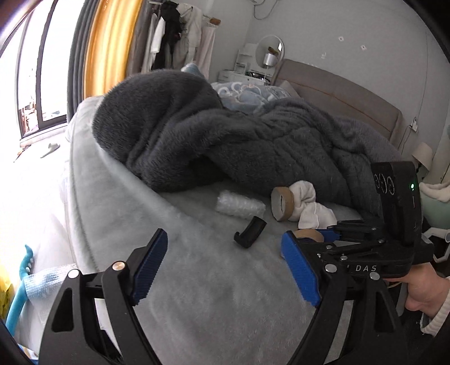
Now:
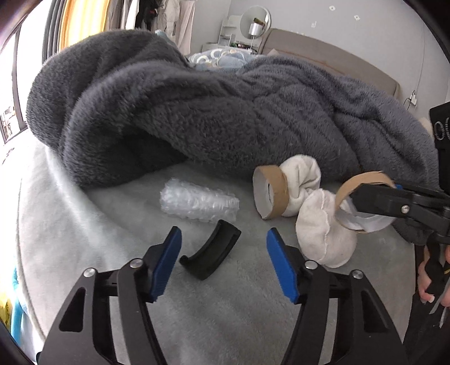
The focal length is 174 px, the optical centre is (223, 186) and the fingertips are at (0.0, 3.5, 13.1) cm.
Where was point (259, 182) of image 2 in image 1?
[275, 197]
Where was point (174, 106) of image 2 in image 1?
[232, 147]
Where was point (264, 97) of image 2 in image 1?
[280, 138]
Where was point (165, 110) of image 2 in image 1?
[227, 148]
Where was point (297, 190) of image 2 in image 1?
[299, 203]
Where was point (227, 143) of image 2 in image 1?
[259, 171]
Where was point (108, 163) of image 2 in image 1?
[183, 175]
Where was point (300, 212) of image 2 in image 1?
[300, 216]
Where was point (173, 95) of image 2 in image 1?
[232, 139]
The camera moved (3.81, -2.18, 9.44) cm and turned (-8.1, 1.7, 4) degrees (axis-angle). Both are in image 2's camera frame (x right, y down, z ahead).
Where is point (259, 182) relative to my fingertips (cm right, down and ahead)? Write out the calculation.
In image 1: (275, 197)
Lens distortion: too large to triangulate
Depth: about 16.5 cm
Right of the camera = (x - centre x) * depth / focal length = (259 - 223) * 16.5 / 174 = 3.4 cm
Down from the camera = (y - centre y) * depth / focal length = (182 - 186) * 16.5 / 174 = -0.4 cm
From the fingertips = (right, down, depth) - fingertips = (3.4, -0.4, 16.5) - (0.0, 3.5, 13.1) = (3.4, -3.9, 3.4) cm
Is that point where the fingertips would close? no
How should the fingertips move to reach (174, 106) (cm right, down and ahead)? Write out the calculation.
In image 1: (232, 147)
Lens distortion: too large to triangulate
Depth: about 11.8 cm
Right of the camera: about -3.7 cm
Down from the camera: about -6.0 cm
From the fingertips = (right, down, depth) - fingertips = (-3.7, -6.0, 11.8) - (0.0, 3.5, 13.1) = (-3.7, -9.5, -1.3) cm
Is that point where the fingertips would close? no
